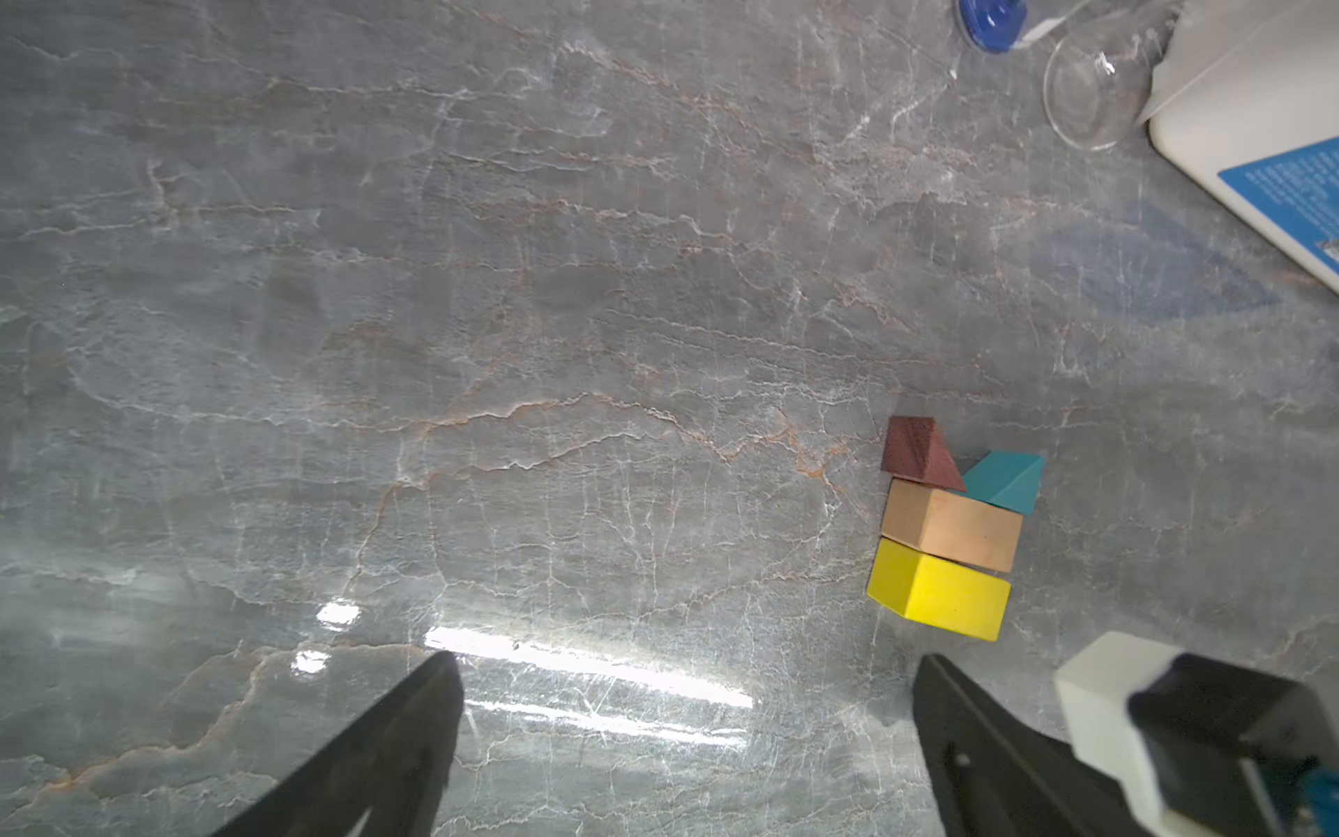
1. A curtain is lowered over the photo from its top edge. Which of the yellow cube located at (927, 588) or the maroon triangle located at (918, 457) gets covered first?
the maroon triangle
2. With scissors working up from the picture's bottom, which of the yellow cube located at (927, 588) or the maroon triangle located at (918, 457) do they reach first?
the yellow cube
